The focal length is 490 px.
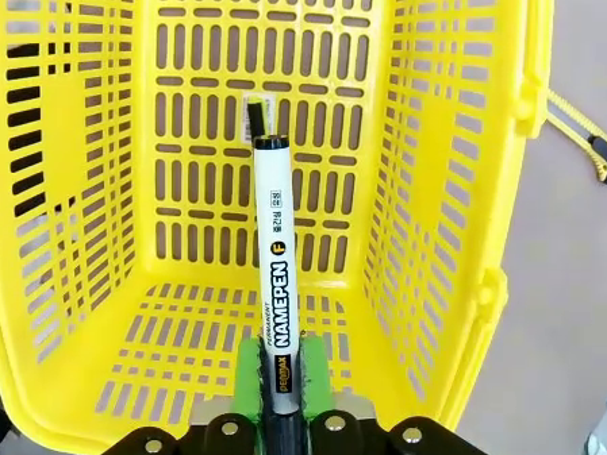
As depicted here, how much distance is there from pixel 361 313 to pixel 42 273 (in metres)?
0.238

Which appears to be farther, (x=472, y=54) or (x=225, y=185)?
(x=225, y=185)

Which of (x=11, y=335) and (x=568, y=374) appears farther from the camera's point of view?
(x=568, y=374)

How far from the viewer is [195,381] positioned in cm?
30.9

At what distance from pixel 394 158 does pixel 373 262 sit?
0.085 m

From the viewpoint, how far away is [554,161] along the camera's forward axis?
389 mm

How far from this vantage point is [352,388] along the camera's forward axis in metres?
0.312

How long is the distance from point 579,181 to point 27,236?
0.434 meters

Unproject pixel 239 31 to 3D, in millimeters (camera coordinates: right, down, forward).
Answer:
(-45, -145, 341)

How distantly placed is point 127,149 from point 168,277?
11.5 cm

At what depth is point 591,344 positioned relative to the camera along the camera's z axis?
461 mm

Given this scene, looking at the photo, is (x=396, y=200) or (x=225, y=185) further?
(x=225, y=185)

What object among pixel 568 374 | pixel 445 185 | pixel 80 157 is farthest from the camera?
pixel 568 374

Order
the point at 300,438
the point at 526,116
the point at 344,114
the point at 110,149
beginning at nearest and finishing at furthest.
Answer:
the point at 300,438
the point at 526,116
the point at 110,149
the point at 344,114

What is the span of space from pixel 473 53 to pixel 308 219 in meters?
0.212

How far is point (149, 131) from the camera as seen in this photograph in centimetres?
36.5

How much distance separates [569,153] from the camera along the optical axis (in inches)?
15.23

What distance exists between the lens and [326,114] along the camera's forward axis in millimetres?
365

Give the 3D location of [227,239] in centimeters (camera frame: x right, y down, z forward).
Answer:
(-6.2, 1.0, 40.1)

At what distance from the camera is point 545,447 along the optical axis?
0.514 meters

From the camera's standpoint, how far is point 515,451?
1.682ft

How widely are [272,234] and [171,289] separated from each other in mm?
289

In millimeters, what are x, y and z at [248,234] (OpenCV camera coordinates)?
(-45, 6, 399)
